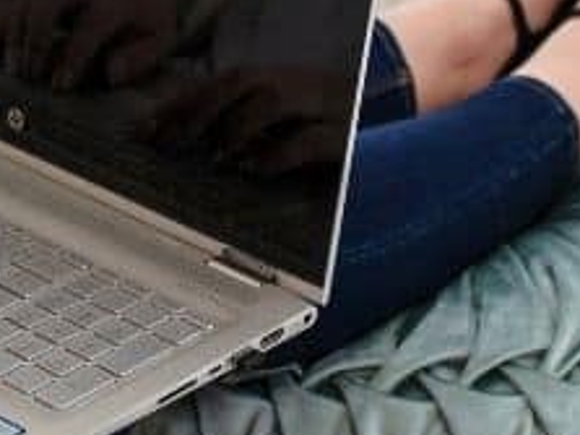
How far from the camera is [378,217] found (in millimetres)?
1303

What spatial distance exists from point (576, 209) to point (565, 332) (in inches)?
5.3

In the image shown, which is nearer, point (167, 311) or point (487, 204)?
point (167, 311)

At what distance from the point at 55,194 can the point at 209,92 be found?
13cm

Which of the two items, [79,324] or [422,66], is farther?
[422,66]

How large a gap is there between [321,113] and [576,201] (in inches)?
16.8

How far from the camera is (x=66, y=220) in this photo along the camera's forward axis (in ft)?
3.84

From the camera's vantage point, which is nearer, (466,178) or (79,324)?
(79,324)

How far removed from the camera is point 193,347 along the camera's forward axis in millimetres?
1085

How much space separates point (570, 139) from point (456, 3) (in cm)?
22

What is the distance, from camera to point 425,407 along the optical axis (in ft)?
4.25

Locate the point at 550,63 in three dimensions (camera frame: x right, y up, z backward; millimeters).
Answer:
(168, 100, -1507)

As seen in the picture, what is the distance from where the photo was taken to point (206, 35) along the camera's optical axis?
3.57 ft

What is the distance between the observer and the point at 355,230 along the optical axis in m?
1.29

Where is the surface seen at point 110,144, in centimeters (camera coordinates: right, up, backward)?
(-9, 4, -116)

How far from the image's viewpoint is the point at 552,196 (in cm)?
146

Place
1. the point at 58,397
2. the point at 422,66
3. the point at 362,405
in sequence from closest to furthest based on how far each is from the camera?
1. the point at 58,397
2. the point at 362,405
3. the point at 422,66

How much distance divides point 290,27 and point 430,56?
54 cm

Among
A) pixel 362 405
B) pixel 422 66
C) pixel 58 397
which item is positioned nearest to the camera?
pixel 58 397

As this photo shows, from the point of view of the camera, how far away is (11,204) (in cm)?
118

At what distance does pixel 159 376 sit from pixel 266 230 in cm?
9

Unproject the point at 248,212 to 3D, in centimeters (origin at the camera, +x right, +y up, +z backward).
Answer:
(-2, 0, -111)

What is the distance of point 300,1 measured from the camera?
41.5 inches
